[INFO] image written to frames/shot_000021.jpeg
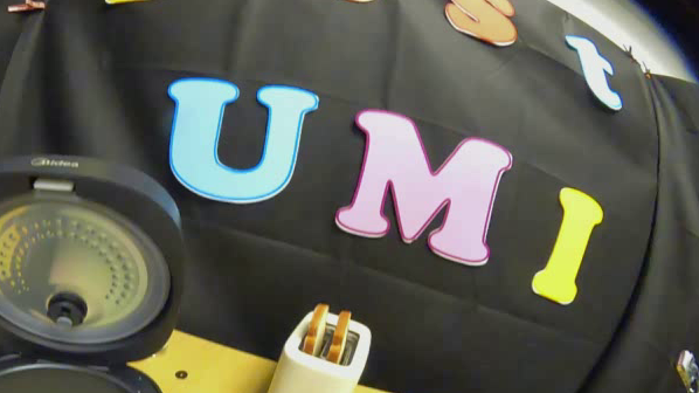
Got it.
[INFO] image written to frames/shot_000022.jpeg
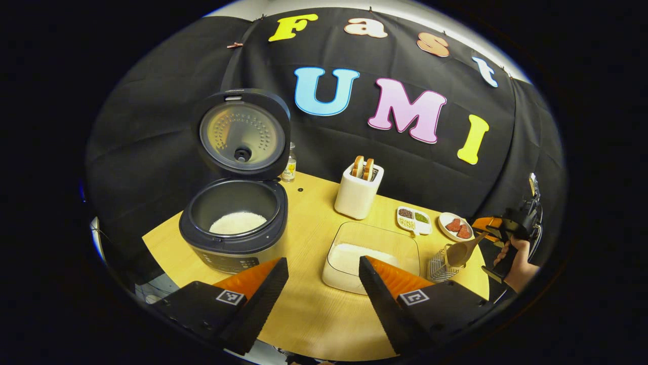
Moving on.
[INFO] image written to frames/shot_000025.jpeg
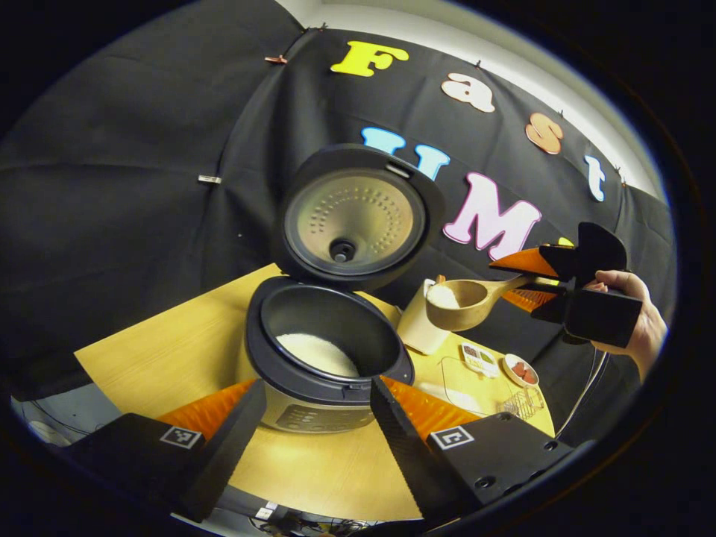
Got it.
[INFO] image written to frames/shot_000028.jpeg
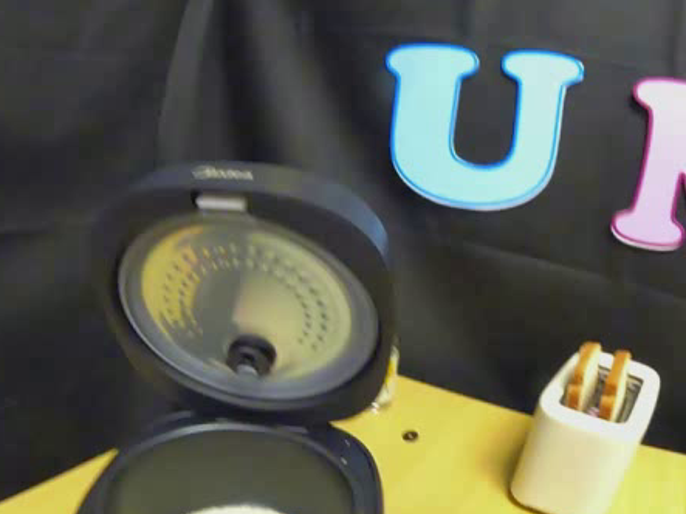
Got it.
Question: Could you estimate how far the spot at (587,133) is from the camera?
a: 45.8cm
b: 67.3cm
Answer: b

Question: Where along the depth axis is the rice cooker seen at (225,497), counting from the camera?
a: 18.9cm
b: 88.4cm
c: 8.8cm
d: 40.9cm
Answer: d

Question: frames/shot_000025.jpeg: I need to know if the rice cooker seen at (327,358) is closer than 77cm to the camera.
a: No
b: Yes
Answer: b

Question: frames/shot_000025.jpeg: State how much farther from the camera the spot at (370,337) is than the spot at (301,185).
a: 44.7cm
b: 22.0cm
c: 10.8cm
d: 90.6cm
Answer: c

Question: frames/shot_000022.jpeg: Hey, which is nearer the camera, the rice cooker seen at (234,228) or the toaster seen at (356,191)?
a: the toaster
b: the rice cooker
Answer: b

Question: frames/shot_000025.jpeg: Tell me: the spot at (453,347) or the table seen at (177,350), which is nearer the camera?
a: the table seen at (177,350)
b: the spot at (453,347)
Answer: a

